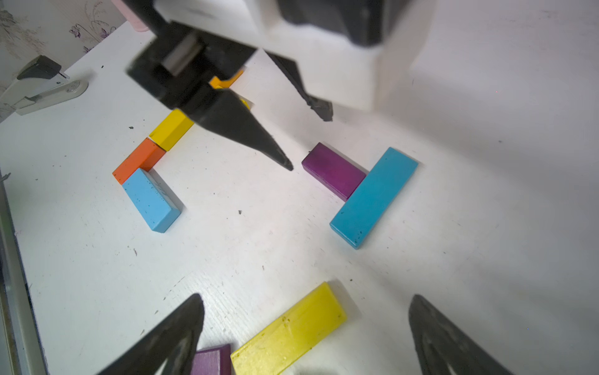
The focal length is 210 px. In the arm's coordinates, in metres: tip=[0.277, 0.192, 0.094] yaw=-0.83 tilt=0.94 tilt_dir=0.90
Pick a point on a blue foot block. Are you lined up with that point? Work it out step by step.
Blue foot block: pixel (358, 215)
Where the gripper would land if lowered vertically: (322, 302)
Offset right in the image ≈ 0.035 m
Offset up in the image ≈ 0.063 m
Image right, in the arm's axes = (cos(yaw), sin(yaw)) = (cos(-0.83), sin(-0.83)) = (0.675, -0.738)
Image up, in the arm's axes = (-sin(yaw), cos(yaw)) = (0.738, 0.675)
Move = offset right · image right + offset up · image up = 0.035 · (0.675, -0.738) + 0.063 · (0.738, 0.675) = (0.070, 0.017) m
Target = tip + move = (0.277, 0.192) + (0.070, 0.017) = (0.347, 0.209) m
Length of the move = √(0.070² + 0.017²) = 0.072 m
Lined up (within 0.02 m)? 0.072 ≥ 0.02, so no
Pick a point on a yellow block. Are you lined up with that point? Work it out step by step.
Yellow block: pixel (292, 335)
Where the gripper would land if lowered vertically: (322, 302)
Offset right in the image ≈ -0.023 m
Offset up in the image ≈ -0.019 m
Image right, in the arm's axes = (cos(yaw), sin(yaw)) = (cos(-0.83), sin(-0.83)) = (0.675, -0.738)
Image up, in the arm's axes = (-sin(yaw), cos(yaw)) = (0.738, 0.675)
Move = offset right · image right + offset up · image up = -0.023 · (0.675, -0.738) + (-0.019) · (0.738, 0.675) = (-0.030, 0.004) m
Target = tip + move = (0.277, 0.192) + (-0.030, 0.004) = (0.247, 0.196) m
Length of the move = √((-0.030)² + 0.004²) = 0.030 m
Lined up (within 0.02 m)? 0.030 ≥ 0.02, so no
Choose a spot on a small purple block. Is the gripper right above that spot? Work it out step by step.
Small purple block: pixel (331, 169)
Where the gripper would land if lowered vertically: (322, 302)
Offset right in the image ≈ 0.014 m
Offset up in the image ≈ 0.108 m
Image right, in the arm's axes = (cos(yaw), sin(yaw)) = (cos(-0.83), sin(-0.83)) = (0.675, -0.738)
Image up, in the arm's axes = (-sin(yaw), cos(yaw)) = (0.738, 0.675)
Move = offset right · image right + offset up · image up = 0.014 · (0.675, -0.738) + 0.108 · (0.738, 0.675) = (0.089, 0.063) m
Target = tip + move = (0.277, 0.192) + (0.089, 0.063) = (0.366, 0.255) m
Length of the move = √(0.089² + 0.063²) = 0.109 m
Lined up (within 0.02 m)? 0.109 ≥ 0.02, so no
